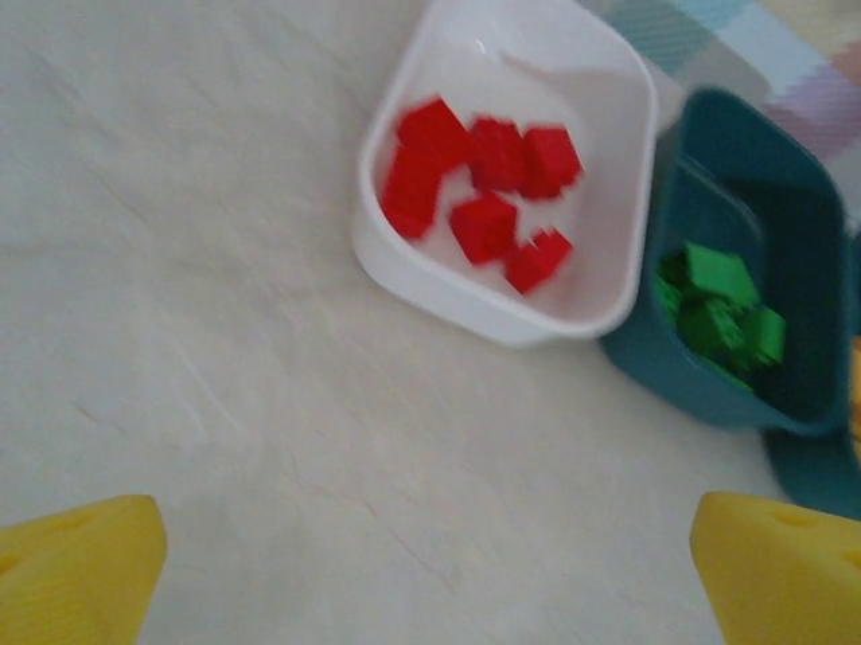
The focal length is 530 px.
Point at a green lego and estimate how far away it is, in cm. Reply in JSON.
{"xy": [709, 329], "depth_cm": 36.3}
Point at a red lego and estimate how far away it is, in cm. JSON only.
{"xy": [482, 222], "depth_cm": 31.7}
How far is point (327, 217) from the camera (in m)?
0.308
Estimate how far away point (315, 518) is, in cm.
25.3
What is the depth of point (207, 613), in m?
0.224
